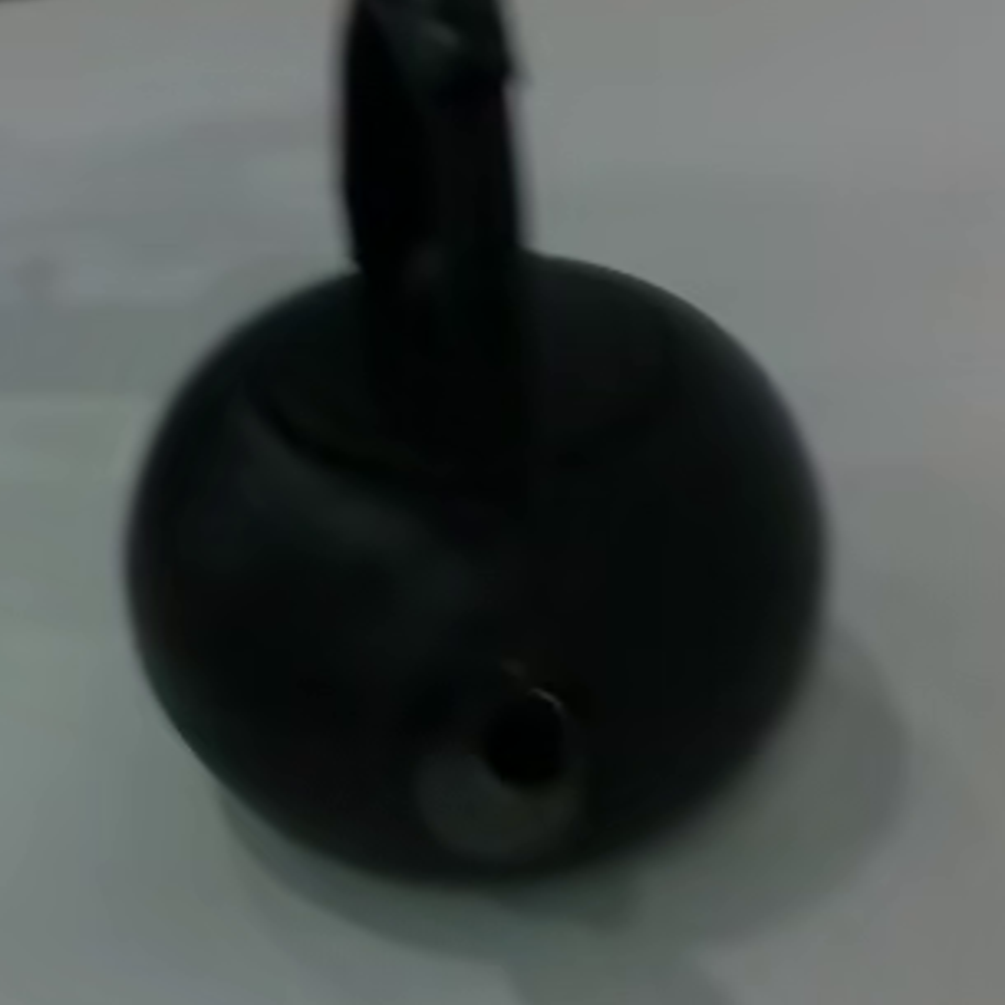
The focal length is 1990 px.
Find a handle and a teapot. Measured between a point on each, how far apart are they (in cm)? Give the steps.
Handle: pixel (433, 387), depth ≈ 31.5 cm
Teapot: pixel (476, 522), depth ≈ 32.0 cm
Difference in the image plane ≈ 2.2 cm
Depth difference = 32.0 − 31.5 = 0.5 cm
Total distance = √(difference in the image plane² + depth difference²) = √(2.2² + 0.5²) = 2.3 cm
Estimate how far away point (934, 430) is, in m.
0.48
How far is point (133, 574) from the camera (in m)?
0.37
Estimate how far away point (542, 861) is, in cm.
35.4
